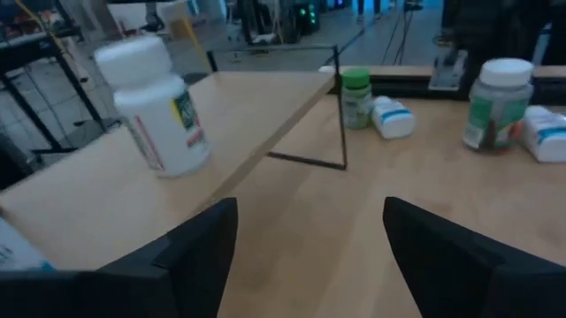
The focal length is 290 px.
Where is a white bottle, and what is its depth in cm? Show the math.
Location: (152, 98)
Endpoints: (126, 40), (184, 172)
Size in the image = √((184 - 126)² + (172 - 40)²) = 144 px
Real size ≈ 9.9 cm
Depth = focal length · real size / size in the image = 290 · 9.9 / 144 = 19.9 cm
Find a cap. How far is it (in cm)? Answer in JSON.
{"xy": [506, 71], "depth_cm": 34.1}
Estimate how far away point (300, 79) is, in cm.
34.9
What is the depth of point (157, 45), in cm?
19.0
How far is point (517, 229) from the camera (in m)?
0.295
